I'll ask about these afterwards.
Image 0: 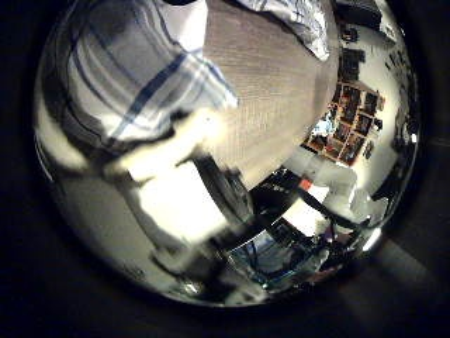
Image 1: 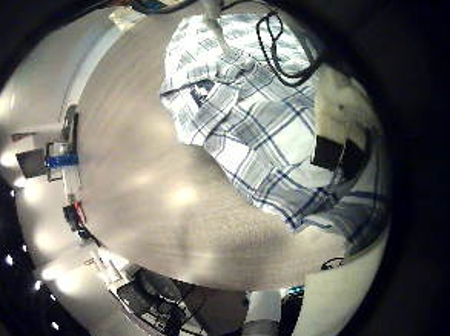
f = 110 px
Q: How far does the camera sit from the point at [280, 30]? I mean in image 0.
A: About 8.1 cm
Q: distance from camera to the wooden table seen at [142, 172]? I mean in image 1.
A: About 20.1 cm
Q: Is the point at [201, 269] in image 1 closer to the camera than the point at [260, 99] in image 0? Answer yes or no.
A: No
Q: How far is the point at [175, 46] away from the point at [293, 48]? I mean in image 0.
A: About 12.5 cm
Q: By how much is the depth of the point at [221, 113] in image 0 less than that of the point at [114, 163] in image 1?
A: 15.0 cm
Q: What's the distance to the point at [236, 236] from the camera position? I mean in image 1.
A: About 16.5 cm
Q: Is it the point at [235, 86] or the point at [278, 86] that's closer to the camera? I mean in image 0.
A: The point at [235, 86]
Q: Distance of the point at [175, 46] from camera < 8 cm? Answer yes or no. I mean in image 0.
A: Yes
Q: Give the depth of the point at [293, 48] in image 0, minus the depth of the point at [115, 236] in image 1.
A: -15.1 cm
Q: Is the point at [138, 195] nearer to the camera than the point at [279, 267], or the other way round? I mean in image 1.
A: The point at [279, 267]
